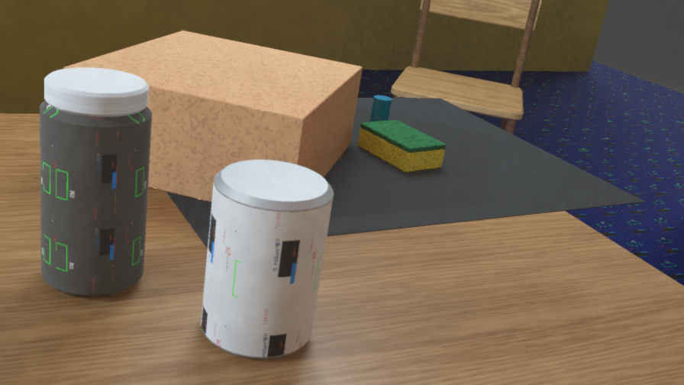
the can seen at (264, 257) depth: 42.4 cm
nearer the camera, the box seen at (236, 107) or the jar seen at (94, 180): The jar
greater camera distance (the sponge seen at (401, 145), point (298, 325)): The sponge seen at (401, 145)
lens-to-point (272, 60) distance: 79.9 cm
